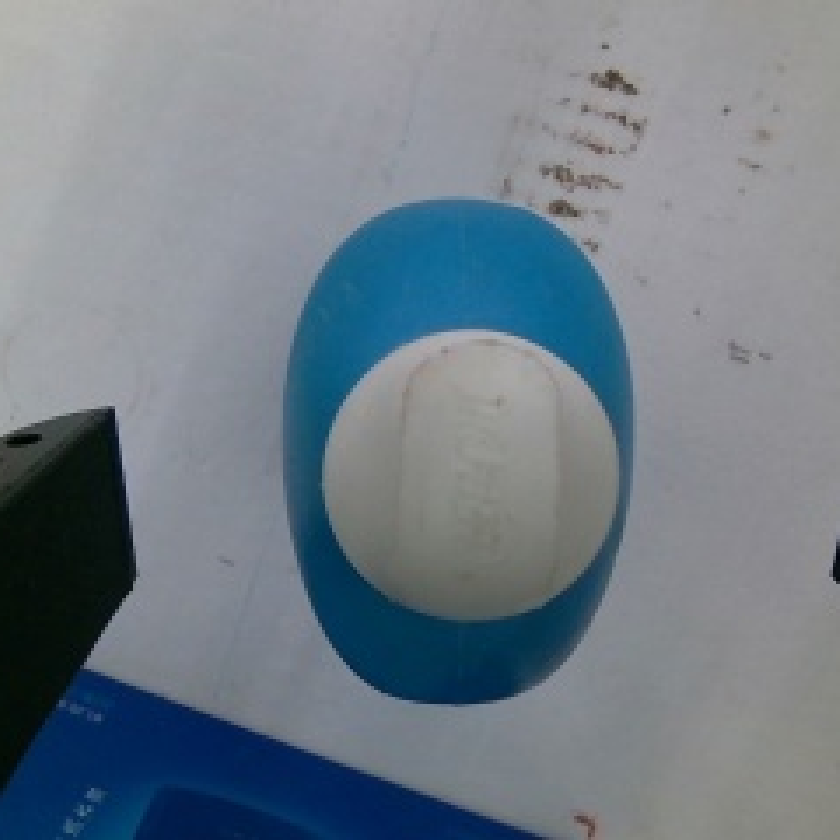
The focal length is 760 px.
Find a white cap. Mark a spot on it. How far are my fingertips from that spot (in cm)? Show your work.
Where the fingertips would meet: at (481, 470), depth ≈ 11.4 cm
White cap: at (470, 456), depth ≈ 7.3 cm
Ahead = object depth - fingertip depth = 7.3 - 11.4 = -4.1 cm
Right of the fingertips ≈ -0.4 cm
Down from the fingertips ≈ -0.4 cm
Total distance = sqrt(ahead^2 + right^2 + down^2) = sqrt((-4.1)^2 + (-0.4)^2 + (-0.4)^2) = 4.1 cm
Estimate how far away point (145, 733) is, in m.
0.26
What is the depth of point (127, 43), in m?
0.26
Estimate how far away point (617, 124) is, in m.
0.26
